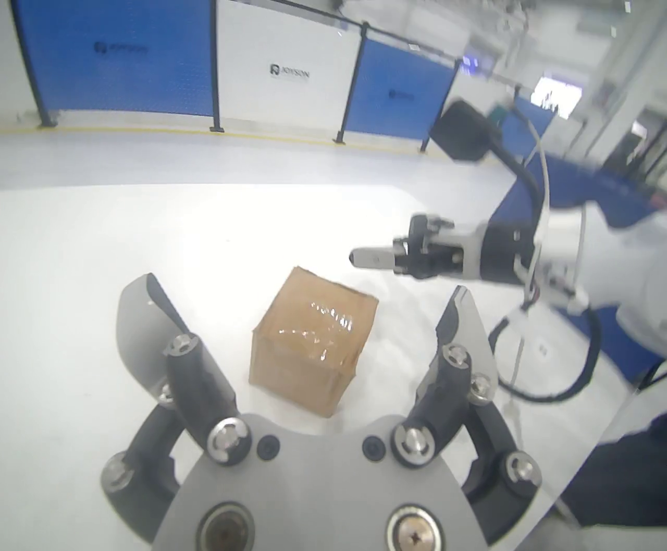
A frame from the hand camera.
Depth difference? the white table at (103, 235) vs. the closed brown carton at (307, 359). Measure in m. Roughly 0.15 m farther from the camera.
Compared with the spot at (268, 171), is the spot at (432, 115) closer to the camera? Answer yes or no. no
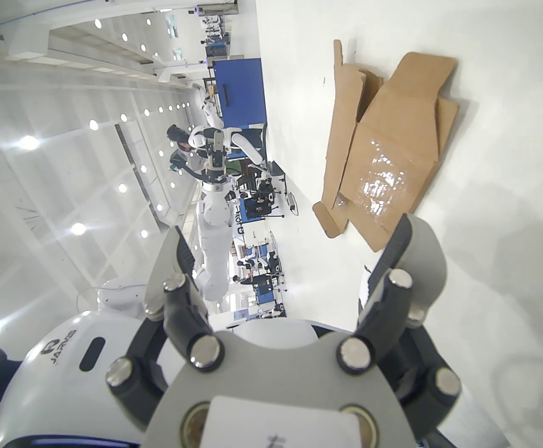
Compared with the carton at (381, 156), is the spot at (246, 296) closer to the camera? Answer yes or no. no
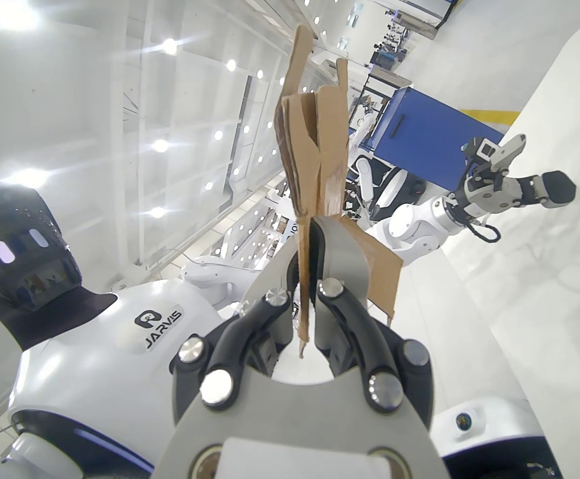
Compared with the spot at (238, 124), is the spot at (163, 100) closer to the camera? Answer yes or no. yes
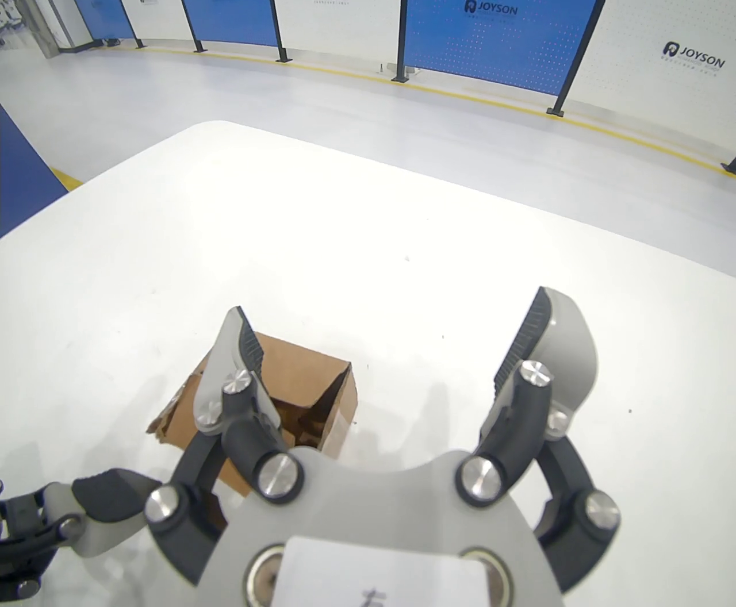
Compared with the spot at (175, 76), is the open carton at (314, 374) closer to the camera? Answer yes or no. yes
